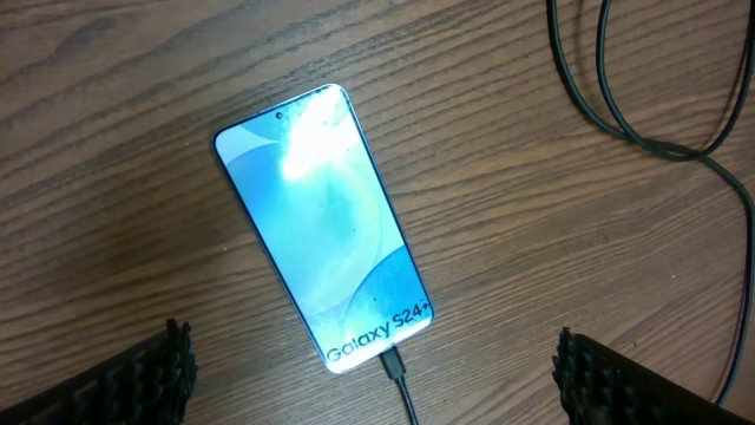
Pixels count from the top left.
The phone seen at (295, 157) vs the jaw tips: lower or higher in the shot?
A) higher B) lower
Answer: A
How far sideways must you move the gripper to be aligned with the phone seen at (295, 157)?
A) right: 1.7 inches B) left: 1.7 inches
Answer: B
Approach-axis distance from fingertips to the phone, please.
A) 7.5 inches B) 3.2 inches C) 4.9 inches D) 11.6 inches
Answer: C
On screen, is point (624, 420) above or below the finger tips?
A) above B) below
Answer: B
